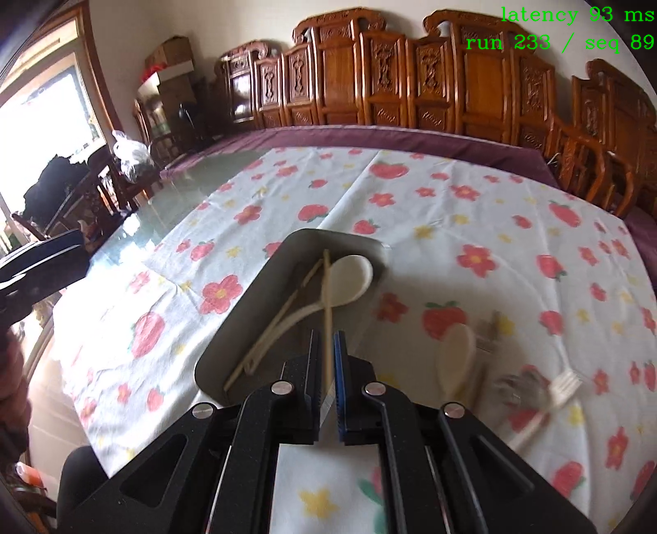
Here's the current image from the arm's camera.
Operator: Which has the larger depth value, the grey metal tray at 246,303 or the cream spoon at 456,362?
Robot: grey metal tray
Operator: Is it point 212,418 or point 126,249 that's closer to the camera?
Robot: point 212,418
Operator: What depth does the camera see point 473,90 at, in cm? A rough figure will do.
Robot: 73
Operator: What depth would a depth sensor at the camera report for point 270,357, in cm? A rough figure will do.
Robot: 25
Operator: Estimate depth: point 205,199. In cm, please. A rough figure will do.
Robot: 54
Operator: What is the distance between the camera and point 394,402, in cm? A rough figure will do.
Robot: 7
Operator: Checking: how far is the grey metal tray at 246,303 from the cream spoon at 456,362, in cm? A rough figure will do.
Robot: 21
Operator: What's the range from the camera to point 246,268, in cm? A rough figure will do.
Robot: 35
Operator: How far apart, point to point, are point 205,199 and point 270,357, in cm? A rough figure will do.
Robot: 46
